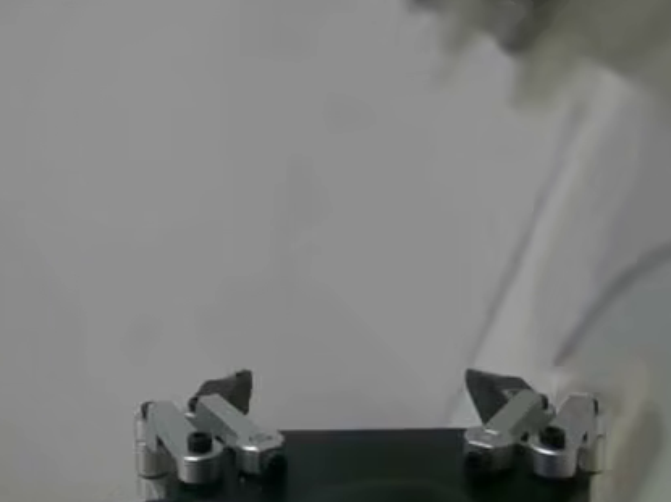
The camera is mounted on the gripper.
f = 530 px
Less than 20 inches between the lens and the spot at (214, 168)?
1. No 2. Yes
1. No
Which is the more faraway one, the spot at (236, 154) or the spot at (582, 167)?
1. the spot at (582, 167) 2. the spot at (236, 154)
2. the spot at (236, 154)
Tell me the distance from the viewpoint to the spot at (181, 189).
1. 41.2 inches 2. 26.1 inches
2. 26.1 inches
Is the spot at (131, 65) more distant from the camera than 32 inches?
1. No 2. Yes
1. No
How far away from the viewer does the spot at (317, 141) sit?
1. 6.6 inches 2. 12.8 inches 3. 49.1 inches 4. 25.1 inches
4. 25.1 inches
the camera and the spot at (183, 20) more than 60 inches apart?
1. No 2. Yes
1. No
